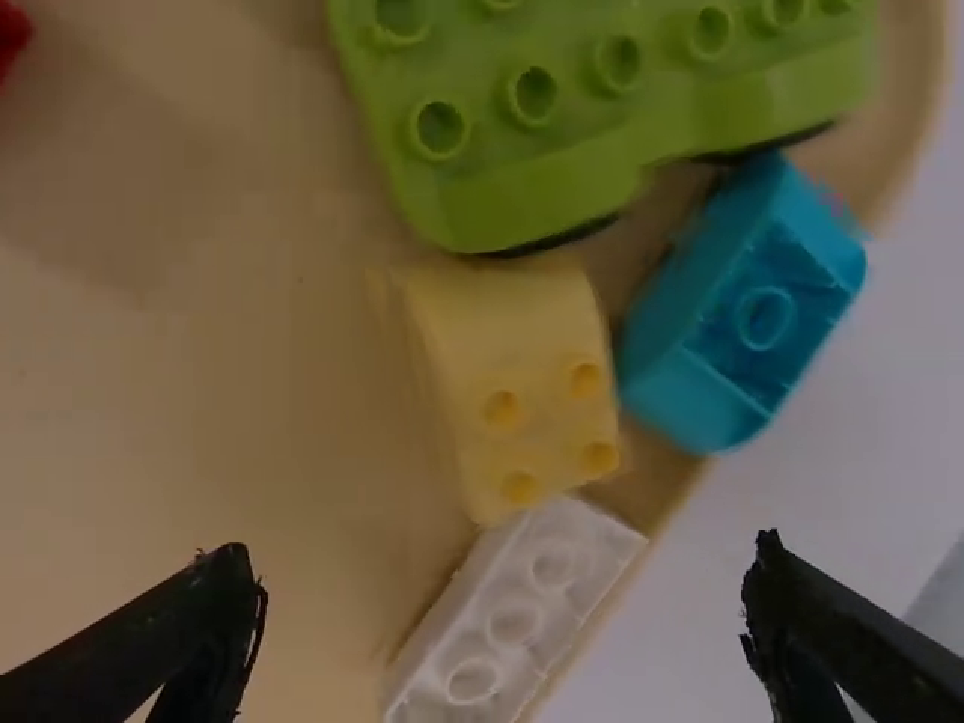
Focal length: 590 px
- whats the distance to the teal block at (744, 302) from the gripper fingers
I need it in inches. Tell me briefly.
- Roughly 2.8 in.
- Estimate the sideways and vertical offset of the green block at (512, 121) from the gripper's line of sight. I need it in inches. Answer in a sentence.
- Jog 0.1 in to the right and 2.6 in up.
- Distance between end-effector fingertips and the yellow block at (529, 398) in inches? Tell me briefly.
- Close to 1.2 in.
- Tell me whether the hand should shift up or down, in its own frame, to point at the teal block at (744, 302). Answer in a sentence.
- In the gripper's frame, the vertical direction toward the teal block at (744, 302) is up.
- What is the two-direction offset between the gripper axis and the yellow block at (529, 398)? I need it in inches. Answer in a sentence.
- The sideways and vertical offset from the gripper's axis to the yellow block at (529, 398) is 0.2 in to the right and 0.8 in up.
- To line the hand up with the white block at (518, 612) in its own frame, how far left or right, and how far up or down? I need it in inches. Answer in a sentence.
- In the gripper frame, pointing the fingers straight at the white block at (518, 612) calls for a shift of 0.2 in to the right and 1.3 in down.
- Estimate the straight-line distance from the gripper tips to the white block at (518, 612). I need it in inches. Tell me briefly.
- 1.6 in from the fingertips.
